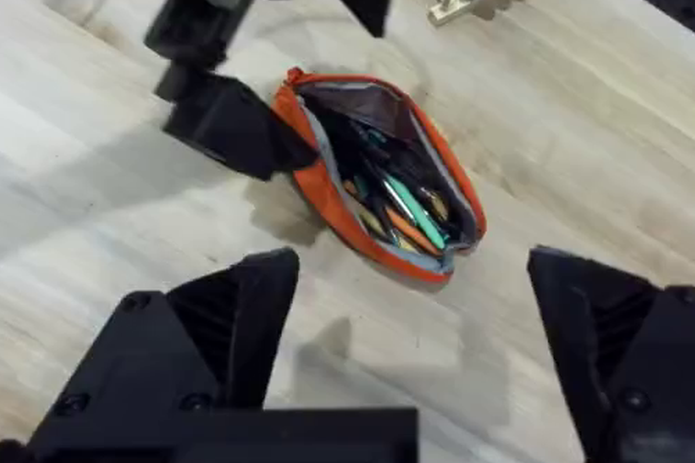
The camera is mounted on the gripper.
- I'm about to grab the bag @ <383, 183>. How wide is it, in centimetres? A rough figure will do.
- 13 cm
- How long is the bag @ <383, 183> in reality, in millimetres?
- 213 mm
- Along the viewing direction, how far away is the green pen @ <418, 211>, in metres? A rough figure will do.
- 0.46 m
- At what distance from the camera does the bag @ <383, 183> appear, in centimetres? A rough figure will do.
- 46 cm
